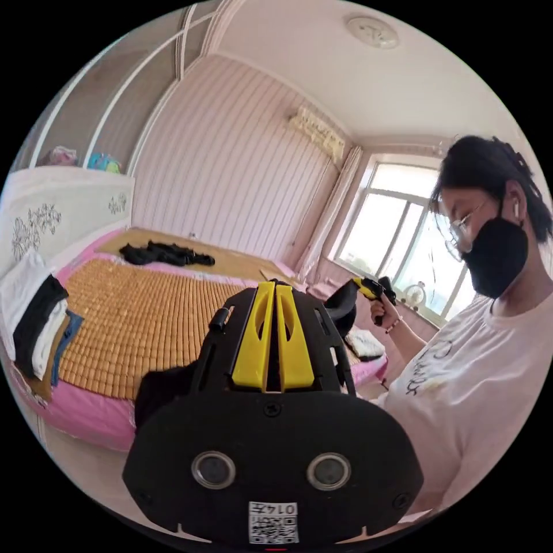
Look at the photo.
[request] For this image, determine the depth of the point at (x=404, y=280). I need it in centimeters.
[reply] about 192.2 centimeters
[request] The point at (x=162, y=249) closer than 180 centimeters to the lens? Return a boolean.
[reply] true
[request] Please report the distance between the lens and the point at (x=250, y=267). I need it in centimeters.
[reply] about 199.0 centimeters
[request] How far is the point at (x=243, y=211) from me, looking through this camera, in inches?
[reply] about 88.4 inches
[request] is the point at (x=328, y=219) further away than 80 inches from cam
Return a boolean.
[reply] true
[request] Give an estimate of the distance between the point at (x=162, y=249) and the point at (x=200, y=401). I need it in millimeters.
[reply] about 1581 millimeters
